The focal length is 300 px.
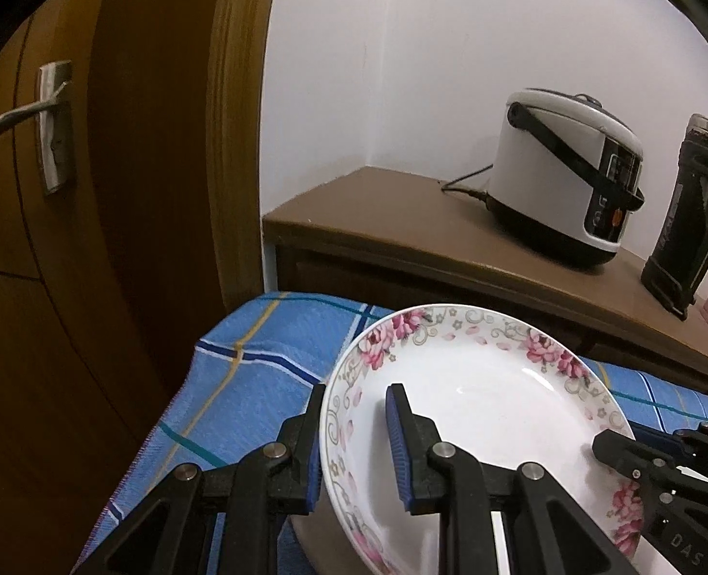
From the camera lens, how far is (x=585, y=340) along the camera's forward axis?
24.9cm

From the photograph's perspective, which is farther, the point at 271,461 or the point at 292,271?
the point at 292,271

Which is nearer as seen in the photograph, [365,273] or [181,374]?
[365,273]

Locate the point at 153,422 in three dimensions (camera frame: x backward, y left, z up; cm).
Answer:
(-39.7, 35.7, -22.9)

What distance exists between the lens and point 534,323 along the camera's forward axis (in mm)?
261

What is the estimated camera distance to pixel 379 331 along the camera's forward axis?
0.137 metres

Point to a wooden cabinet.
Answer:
[391, 215]

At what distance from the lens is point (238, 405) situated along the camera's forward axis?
0.155 m

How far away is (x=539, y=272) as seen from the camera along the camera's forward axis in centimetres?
26.1

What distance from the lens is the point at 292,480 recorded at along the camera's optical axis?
65 millimetres

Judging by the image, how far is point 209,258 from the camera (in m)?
0.233

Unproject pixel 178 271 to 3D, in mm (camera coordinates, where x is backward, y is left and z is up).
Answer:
(-253, 170, 19)

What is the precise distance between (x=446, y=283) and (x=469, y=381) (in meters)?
0.138

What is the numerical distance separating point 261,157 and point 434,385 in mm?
242

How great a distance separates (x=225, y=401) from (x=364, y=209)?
0.259 metres

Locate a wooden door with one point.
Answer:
(53, 225)

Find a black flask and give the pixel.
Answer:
[691, 215]

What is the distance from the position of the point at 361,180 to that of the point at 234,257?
29.5 centimetres

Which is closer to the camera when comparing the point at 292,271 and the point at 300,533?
the point at 300,533

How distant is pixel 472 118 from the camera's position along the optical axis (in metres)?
0.503

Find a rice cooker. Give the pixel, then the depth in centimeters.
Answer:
(566, 177), 24.3 centimeters
